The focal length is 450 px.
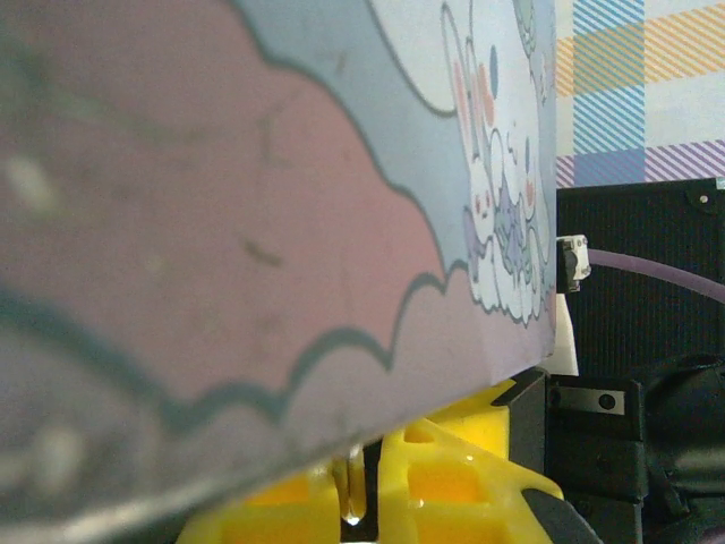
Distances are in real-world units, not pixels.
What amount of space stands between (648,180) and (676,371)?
477 millimetres

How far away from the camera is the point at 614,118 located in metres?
0.62

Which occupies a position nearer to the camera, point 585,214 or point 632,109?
point 585,214

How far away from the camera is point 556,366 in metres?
0.20

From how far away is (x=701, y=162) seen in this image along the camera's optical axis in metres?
0.57

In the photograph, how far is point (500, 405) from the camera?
0.462 ft

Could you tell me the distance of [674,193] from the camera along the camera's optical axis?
0.43 m

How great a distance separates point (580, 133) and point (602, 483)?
597mm

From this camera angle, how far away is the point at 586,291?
1.524 feet

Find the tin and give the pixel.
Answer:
(284, 204)

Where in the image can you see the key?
(354, 494)

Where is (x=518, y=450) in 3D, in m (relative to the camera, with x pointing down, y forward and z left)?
(0.057, 0.142, -0.052)

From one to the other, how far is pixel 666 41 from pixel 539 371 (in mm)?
646

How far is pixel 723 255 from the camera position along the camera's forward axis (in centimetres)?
41.1

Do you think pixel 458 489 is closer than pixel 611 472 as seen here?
Yes

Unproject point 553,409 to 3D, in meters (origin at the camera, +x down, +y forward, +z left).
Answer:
(0.057, 0.184, -0.082)

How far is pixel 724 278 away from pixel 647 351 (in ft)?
0.31

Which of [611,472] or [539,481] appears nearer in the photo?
[539,481]

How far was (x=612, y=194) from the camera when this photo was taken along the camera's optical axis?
46.0 cm
